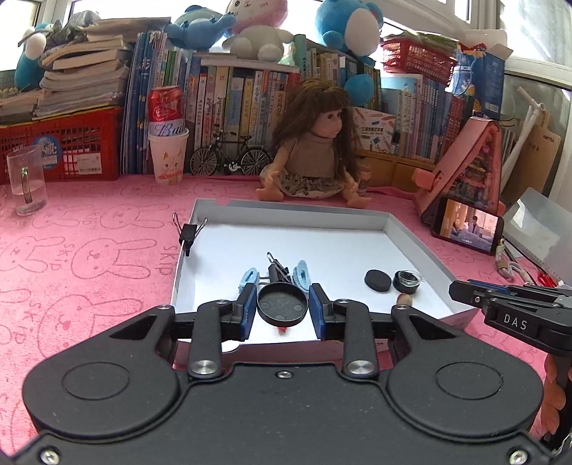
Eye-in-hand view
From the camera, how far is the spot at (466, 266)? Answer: about 368 millimetres
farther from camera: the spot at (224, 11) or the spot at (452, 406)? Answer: the spot at (224, 11)
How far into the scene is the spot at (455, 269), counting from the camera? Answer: about 356 millimetres
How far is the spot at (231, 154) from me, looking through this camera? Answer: about 550 millimetres
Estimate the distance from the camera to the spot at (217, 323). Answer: about 84 millimetres
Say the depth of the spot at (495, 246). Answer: about 416 millimetres
